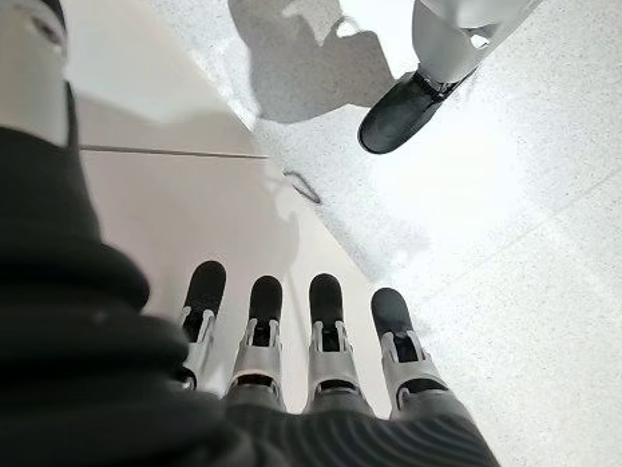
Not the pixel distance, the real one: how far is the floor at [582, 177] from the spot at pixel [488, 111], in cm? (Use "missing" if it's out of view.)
14.8

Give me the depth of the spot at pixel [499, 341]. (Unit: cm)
61.5

